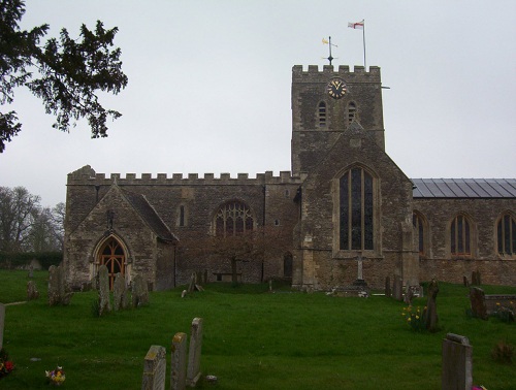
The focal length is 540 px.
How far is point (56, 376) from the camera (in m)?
7.58
